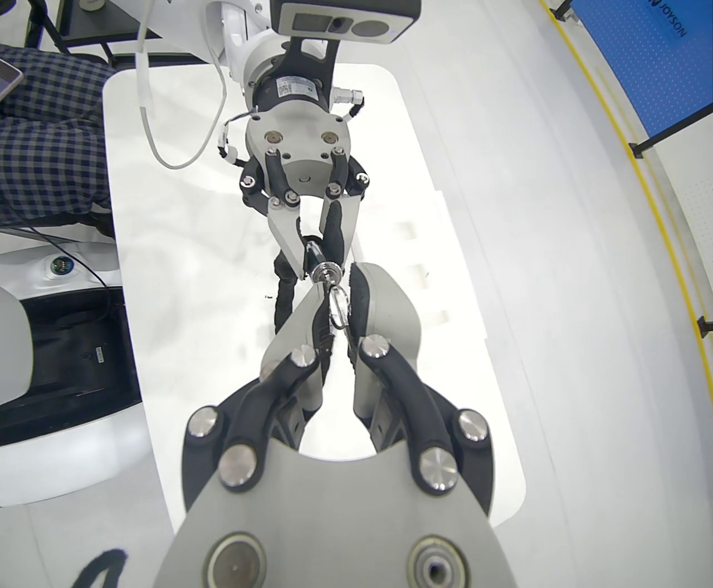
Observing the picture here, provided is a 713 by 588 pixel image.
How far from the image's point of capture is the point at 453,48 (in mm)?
1554

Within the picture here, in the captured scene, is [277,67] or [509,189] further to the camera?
[509,189]

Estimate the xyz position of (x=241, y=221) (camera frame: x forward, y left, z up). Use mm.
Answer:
(462, 189, 110)

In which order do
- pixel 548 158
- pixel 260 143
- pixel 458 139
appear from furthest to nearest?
1. pixel 548 158
2. pixel 458 139
3. pixel 260 143

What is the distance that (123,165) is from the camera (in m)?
0.42

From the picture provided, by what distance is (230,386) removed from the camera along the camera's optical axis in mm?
413

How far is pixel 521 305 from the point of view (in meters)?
1.33

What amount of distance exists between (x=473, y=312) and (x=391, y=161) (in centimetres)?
35.0

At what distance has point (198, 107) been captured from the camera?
47.6 centimetres

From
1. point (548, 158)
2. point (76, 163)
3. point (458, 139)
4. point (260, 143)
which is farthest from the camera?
point (548, 158)

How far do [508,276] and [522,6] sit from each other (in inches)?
94.26

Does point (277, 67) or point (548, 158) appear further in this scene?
point (548, 158)

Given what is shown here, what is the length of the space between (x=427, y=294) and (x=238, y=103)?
51.4 cm

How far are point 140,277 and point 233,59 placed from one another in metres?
0.35

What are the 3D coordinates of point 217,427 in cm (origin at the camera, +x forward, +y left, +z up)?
(6.8, 3.4, -3.7)

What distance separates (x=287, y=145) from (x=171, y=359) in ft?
1.24

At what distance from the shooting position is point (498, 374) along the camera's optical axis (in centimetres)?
121.7

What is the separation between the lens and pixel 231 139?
0.48 metres

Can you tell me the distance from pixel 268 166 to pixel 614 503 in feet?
7.28

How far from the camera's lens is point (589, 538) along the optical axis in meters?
1.17

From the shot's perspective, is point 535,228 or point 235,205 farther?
point 535,228

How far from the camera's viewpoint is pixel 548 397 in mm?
1263

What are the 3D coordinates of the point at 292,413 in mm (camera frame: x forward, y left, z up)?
(82, 18, -40)
